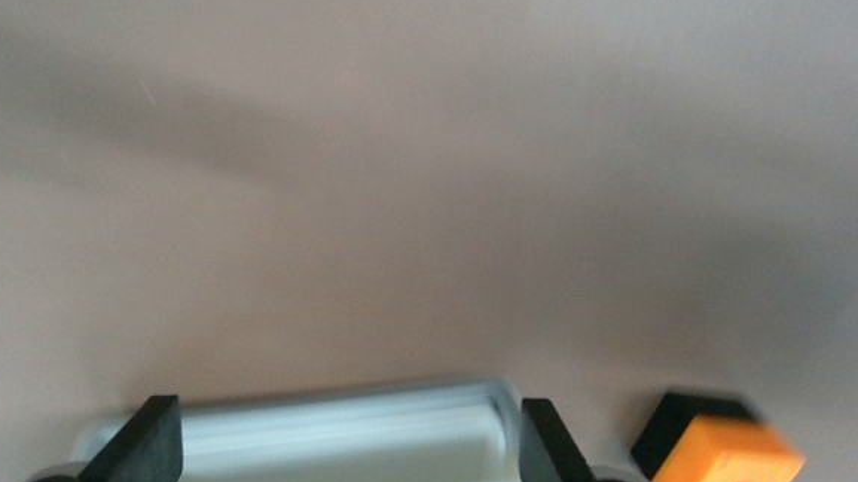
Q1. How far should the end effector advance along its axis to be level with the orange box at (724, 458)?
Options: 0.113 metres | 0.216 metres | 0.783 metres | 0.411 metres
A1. 0.216 metres

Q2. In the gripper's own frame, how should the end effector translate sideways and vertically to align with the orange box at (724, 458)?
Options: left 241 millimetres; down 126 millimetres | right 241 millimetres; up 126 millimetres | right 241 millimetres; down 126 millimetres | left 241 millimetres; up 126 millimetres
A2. right 241 millimetres; down 126 millimetres

